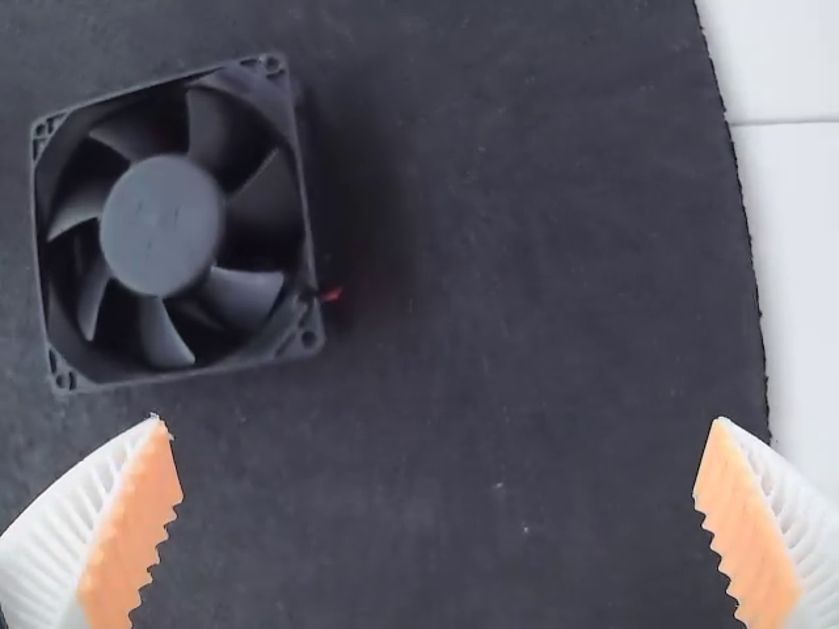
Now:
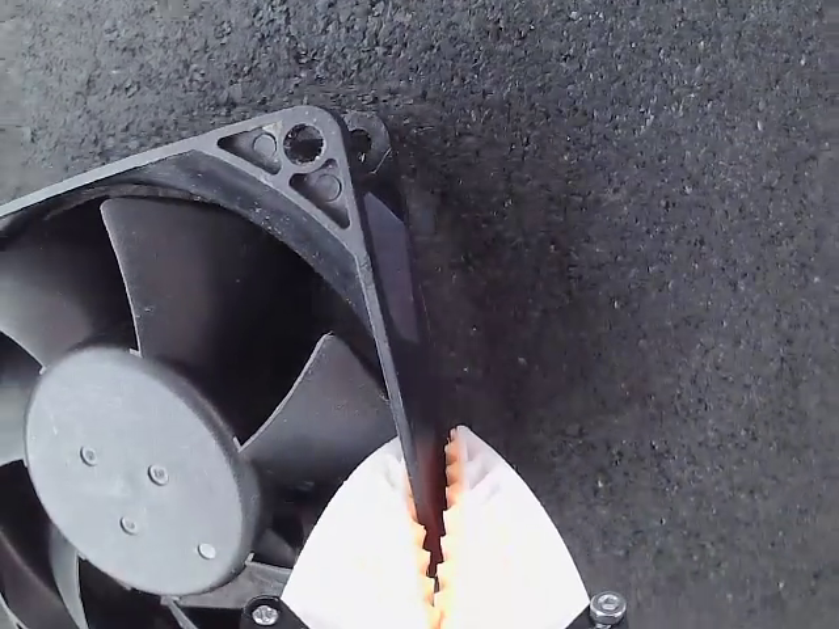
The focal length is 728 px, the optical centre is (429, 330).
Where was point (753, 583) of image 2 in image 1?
[521, 404]
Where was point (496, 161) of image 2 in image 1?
[364, 126]
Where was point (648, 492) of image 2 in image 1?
[440, 319]
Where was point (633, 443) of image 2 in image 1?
[430, 285]
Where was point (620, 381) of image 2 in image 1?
[421, 245]
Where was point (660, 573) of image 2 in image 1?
[452, 384]
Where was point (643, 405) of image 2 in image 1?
[435, 261]
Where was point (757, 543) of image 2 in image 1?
[518, 369]
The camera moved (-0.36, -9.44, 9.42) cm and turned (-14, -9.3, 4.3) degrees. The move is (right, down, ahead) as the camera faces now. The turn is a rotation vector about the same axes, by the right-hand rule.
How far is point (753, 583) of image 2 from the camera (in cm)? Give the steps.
In image 1: (521, 404)
Lens distortion: too large to triangulate
Estimated depth ~ 13.8 cm
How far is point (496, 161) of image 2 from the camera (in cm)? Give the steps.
In image 1: (364, 126)
Lens distortion: too large to triangulate
Estimated depth ~ 11.7 cm
